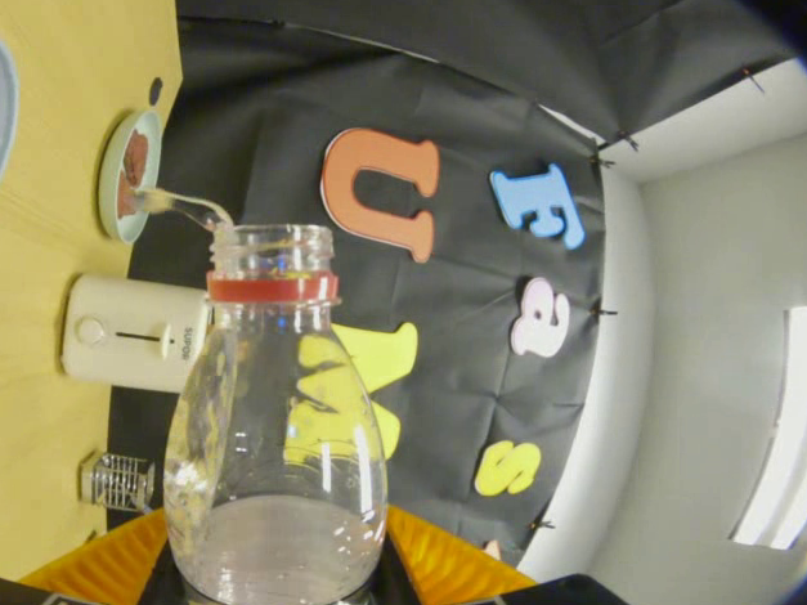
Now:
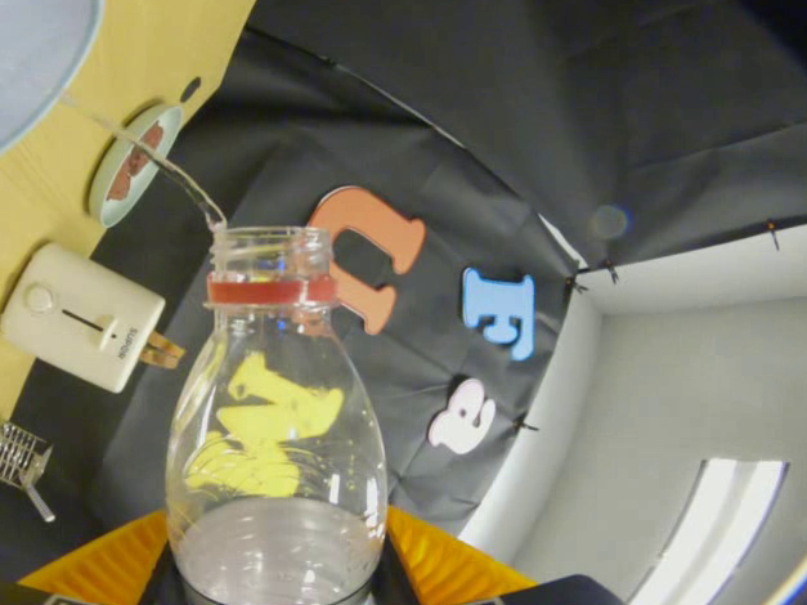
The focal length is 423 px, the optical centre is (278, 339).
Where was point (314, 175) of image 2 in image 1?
[310, 130]
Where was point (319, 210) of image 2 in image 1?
[328, 160]
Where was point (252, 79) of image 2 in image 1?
[213, 60]
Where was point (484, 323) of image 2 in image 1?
[528, 221]
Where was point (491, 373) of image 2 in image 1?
[552, 268]
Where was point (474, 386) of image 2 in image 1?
[540, 285]
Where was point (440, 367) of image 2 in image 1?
[501, 275]
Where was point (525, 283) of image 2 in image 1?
[553, 172]
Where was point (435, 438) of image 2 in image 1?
[519, 347]
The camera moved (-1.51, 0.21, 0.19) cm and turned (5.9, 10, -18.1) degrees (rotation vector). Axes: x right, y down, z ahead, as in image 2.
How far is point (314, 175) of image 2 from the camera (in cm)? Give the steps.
Same point in image 1: (310, 130)
Lens distortion: too large to triangulate
Depth by eye ≈ 90.8 cm
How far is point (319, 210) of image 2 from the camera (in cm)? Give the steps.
Same point in image 1: (328, 160)
Lens distortion: too large to triangulate
Depth by eye ≈ 92.4 cm
